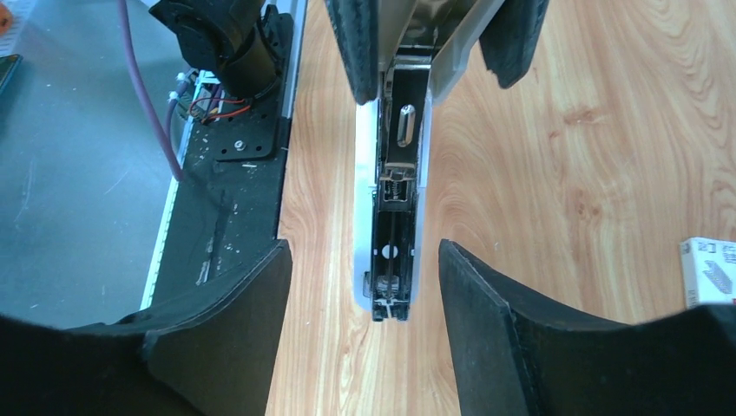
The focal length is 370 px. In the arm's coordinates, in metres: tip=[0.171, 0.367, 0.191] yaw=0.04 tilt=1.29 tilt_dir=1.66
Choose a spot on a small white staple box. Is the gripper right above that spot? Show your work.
Small white staple box: pixel (709, 255)
Where the gripper would land: (349, 251)
Gap right in the picture ≈ 0.227 m
Gap up in the picture ≈ 0.029 m
Picture right, in the arm's axes = (cos(yaw), sin(yaw)) = (cos(0.04), sin(0.04)) = (0.999, 0.040)
Picture up, in the arm's axes = (-sin(yaw), cos(yaw)) = (-0.040, 0.999)
Move = gap right · picture right + gap up · picture up = 0.227 · (0.999, 0.040) + 0.029 · (-0.040, 0.999) = (0.226, 0.038) m
Target = tip + move = (0.171, 0.367) + (0.226, 0.038) = (0.397, 0.405) m
Distance to move = √(0.226² + 0.038²) = 0.229 m
Lined up (within 0.02 m)? 0.229 ≥ 0.02, so no
